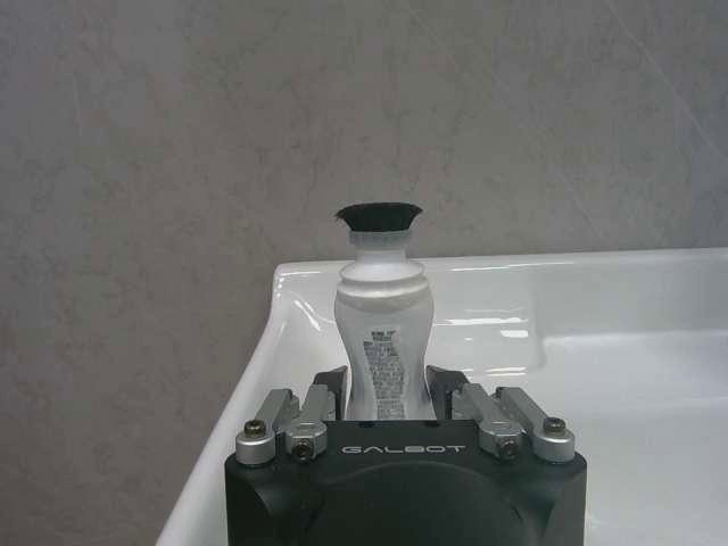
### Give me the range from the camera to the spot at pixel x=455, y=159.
around 36.5 cm

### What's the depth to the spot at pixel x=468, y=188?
around 37.2 cm

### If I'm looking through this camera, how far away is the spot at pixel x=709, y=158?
around 36.4 cm

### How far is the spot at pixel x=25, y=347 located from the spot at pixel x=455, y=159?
around 43.4 cm

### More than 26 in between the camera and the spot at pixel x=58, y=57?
no

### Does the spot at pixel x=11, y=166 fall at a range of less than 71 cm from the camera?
yes

